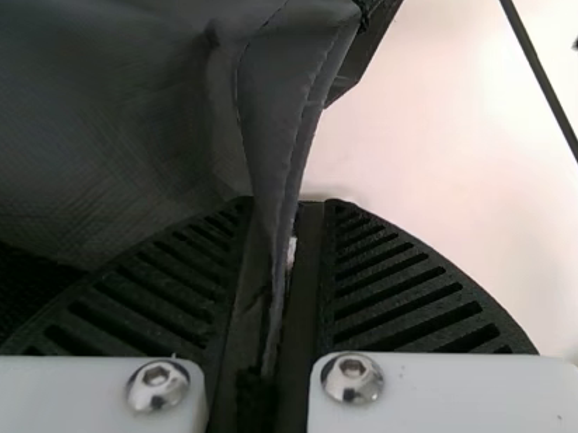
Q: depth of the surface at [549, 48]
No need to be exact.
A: 0.54 m
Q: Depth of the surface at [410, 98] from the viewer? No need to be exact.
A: 0.45 m
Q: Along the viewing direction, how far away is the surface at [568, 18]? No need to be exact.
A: 0.57 m
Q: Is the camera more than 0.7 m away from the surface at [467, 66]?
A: no
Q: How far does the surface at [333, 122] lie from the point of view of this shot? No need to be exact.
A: 0.42 m
